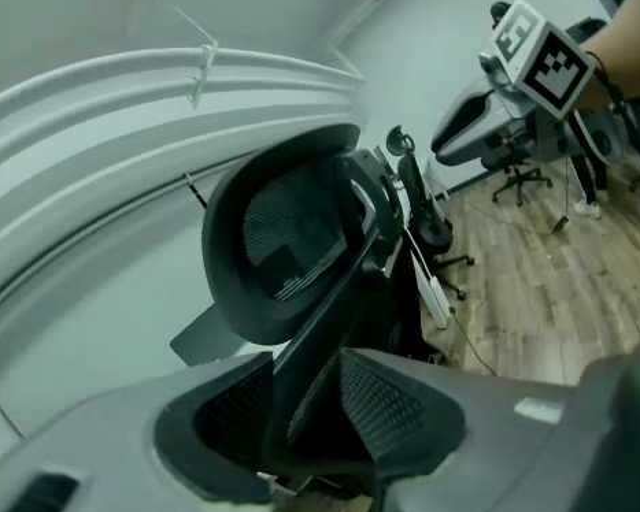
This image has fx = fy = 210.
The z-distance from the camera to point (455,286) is 4.3 ft.
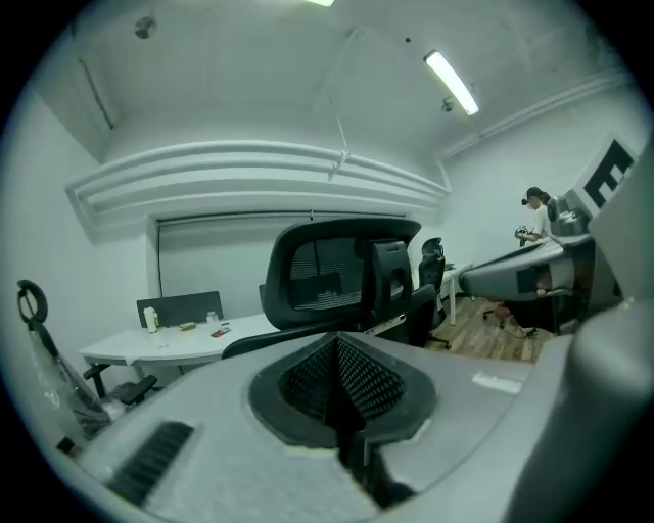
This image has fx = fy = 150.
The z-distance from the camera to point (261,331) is 2.7 ft.
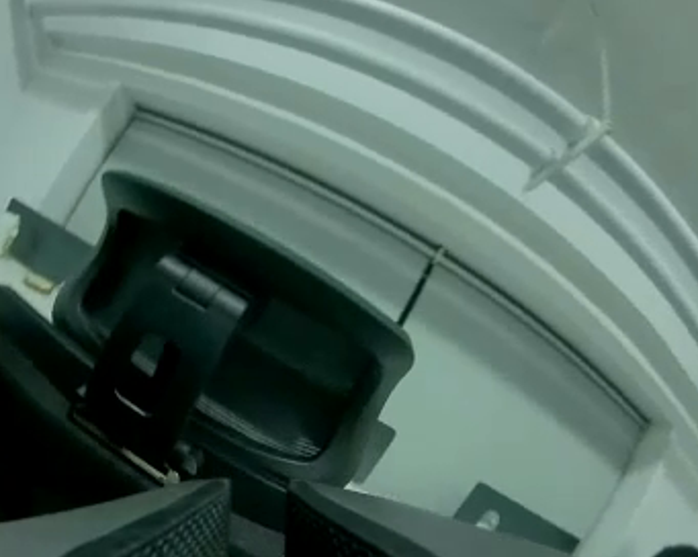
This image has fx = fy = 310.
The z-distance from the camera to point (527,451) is 4.2 ft.
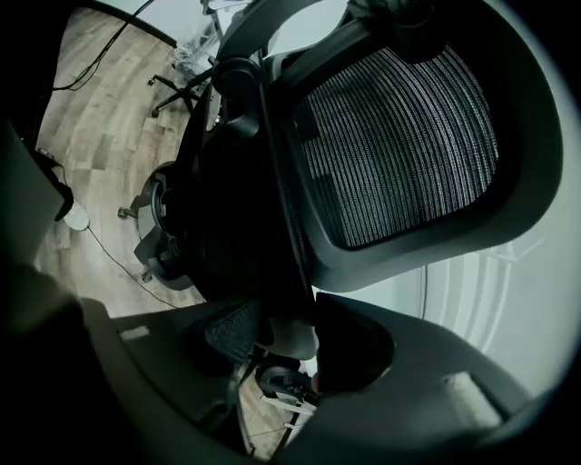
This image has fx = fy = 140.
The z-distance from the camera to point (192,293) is 2.6 ft.
